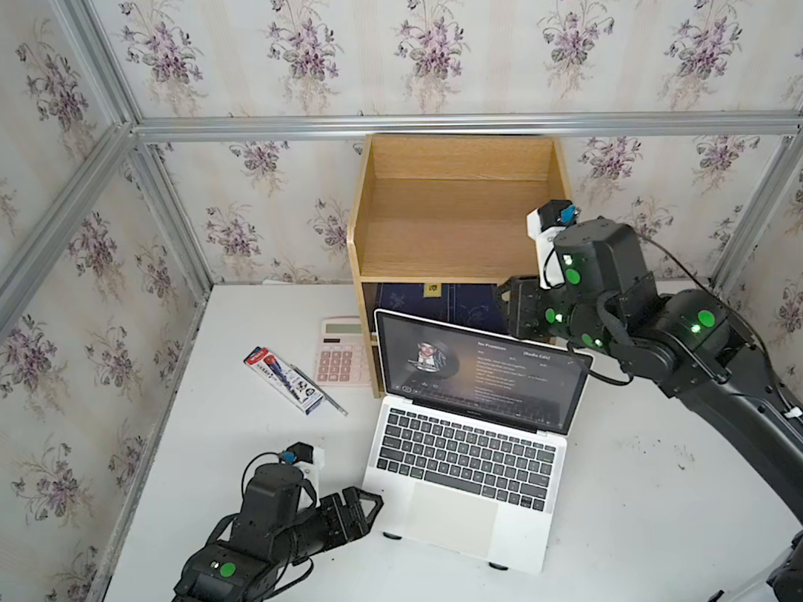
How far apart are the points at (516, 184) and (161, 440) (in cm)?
78.9
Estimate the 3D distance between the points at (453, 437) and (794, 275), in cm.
72.9
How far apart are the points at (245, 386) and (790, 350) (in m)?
1.073
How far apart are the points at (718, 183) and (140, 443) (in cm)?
123.4
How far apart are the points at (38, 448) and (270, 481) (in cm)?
41.7
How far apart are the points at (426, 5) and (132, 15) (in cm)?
45.5
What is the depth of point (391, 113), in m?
0.981
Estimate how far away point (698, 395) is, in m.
0.442
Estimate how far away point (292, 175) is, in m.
1.072
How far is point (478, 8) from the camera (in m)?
0.854
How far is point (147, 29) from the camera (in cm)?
85.7
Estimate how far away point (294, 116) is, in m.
0.977
